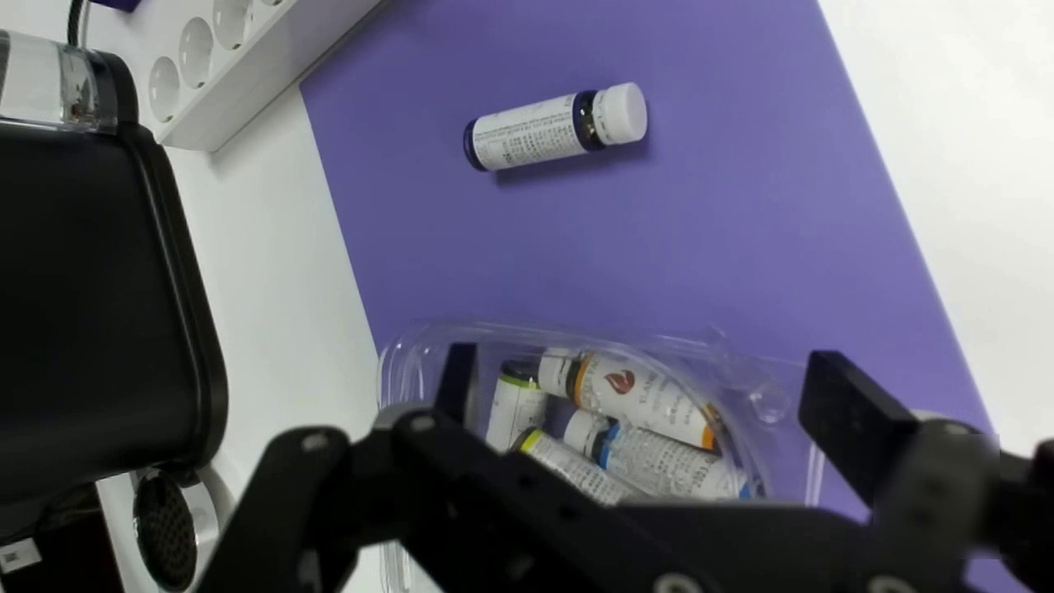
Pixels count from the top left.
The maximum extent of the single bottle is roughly 0.081 m.
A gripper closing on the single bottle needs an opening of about 0.024 m.
